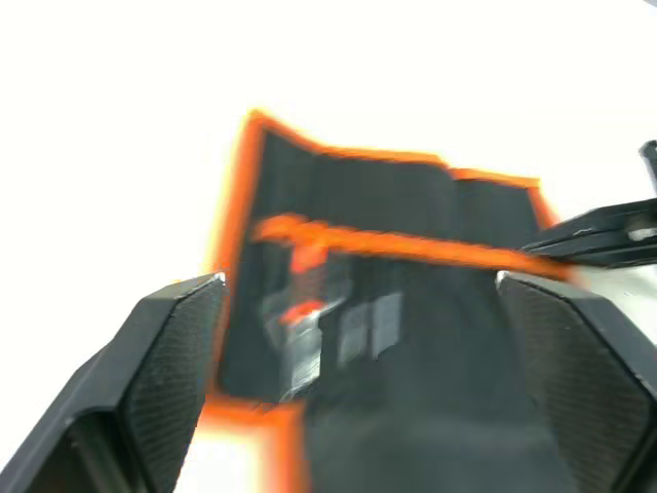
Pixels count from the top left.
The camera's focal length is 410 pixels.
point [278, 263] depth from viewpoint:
8.2 inches
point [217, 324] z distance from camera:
3.8 inches
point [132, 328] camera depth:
2.6 inches
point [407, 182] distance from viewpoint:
10.0 inches
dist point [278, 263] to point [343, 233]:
1.6 inches
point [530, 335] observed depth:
3.4 inches
